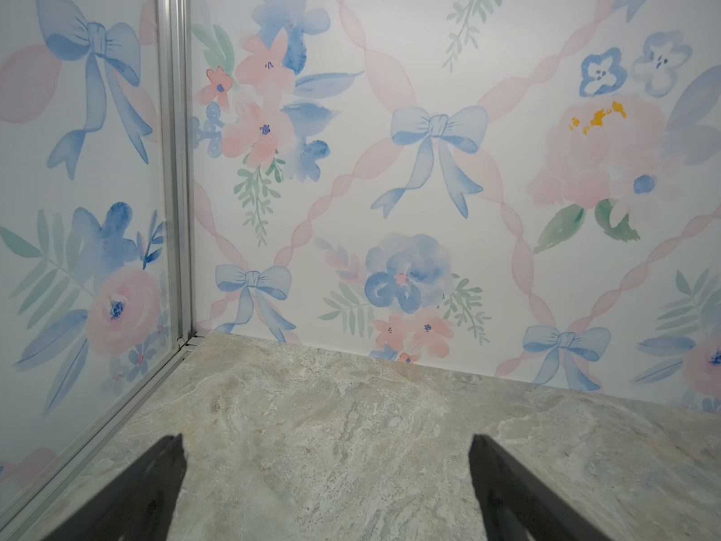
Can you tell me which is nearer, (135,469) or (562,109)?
(135,469)

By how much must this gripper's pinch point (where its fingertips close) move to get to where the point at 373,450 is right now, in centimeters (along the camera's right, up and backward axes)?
(2.4, -15.0, -27.0)

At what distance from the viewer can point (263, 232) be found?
50.9 centimetres

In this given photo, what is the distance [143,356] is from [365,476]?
37.8cm

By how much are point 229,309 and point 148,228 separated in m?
0.191

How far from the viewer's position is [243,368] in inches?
17.91

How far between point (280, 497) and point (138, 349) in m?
0.314

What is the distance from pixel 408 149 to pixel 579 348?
1.464 ft

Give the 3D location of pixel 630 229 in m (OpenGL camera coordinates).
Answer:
(0.418, 0.060, -0.529)

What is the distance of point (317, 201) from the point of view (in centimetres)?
49.8

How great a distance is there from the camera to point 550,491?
0.076m

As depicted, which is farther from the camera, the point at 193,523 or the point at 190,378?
the point at 190,378

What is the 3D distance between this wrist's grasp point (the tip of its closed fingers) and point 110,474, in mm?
328

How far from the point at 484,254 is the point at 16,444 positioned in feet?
2.098

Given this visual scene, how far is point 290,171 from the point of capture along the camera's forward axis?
482 millimetres

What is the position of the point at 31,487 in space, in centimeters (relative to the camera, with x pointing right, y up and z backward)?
(-32.5, -20.1, -26.2)

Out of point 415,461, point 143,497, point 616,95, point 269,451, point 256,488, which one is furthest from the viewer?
point 616,95

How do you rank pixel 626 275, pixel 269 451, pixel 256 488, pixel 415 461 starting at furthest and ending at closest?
pixel 626 275 > pixel 415 461 > pixel 269 451 > pixel 256 488

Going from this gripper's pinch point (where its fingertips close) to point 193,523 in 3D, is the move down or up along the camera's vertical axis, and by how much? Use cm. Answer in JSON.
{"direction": "down", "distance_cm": 16.0}

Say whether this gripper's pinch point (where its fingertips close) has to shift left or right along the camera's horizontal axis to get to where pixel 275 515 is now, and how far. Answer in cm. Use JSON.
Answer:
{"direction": "left", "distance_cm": 7.0}

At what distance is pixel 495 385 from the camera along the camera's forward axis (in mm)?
540

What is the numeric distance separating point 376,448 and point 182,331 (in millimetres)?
391

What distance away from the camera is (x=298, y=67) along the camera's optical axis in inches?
17.38

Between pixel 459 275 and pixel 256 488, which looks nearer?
pixel 256 488

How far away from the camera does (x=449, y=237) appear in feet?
1.720

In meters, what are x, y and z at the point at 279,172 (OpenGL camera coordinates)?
(-0.135, 0.148, -0.482)

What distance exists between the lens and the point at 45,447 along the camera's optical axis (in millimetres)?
296
